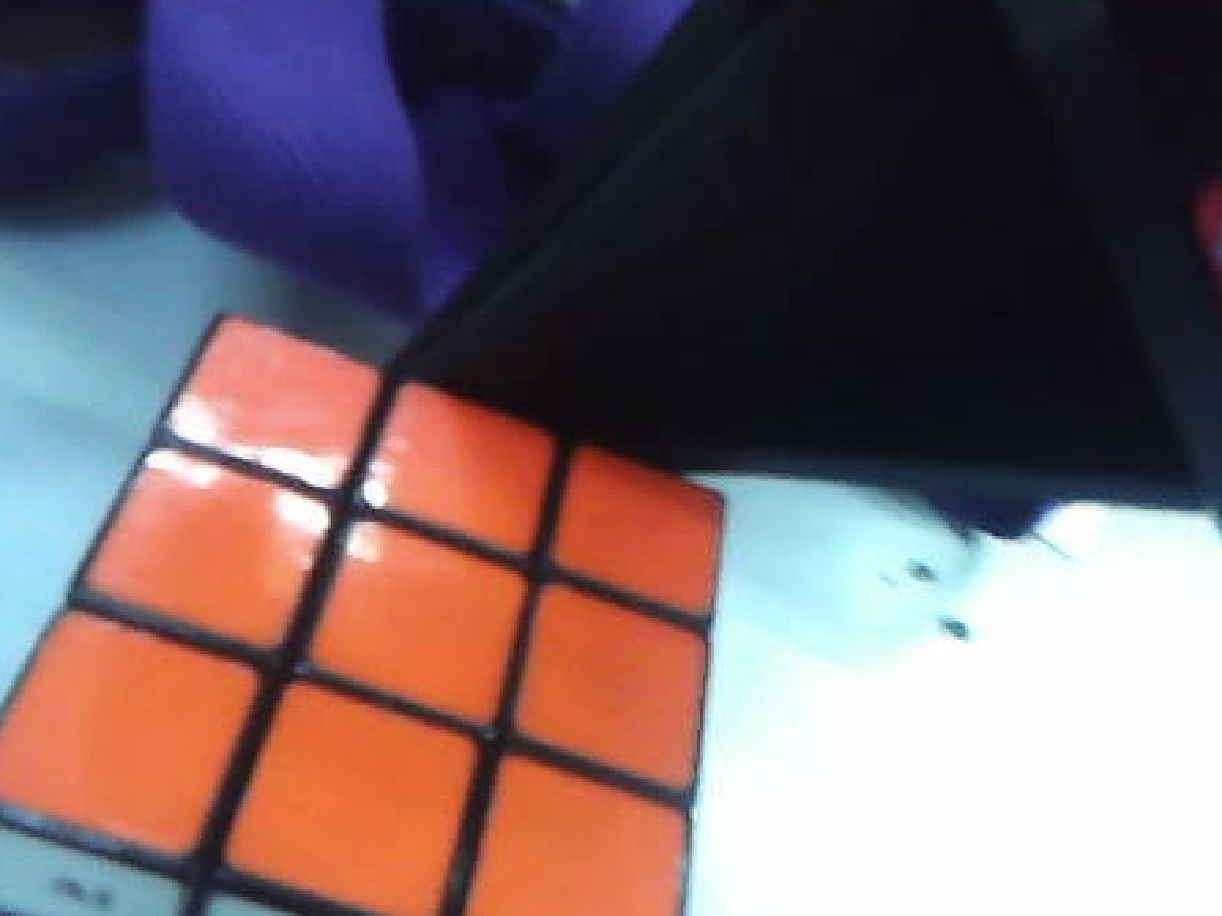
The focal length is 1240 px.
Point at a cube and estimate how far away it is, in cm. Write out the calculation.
Pixel: (348, 728)
Edge pixels: (30, 657), (688, 829)
Size in the image = √((688 - 30)² + (829 - 657)²) = 680 px
Actual size ≈ 5.4 cm
Depth = focal length × actual size / size in the image = 1240 × 5.4 / 680 = 9.8 cm
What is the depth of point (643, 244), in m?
0.11
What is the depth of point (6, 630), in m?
0.16
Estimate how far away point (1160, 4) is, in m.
0.07
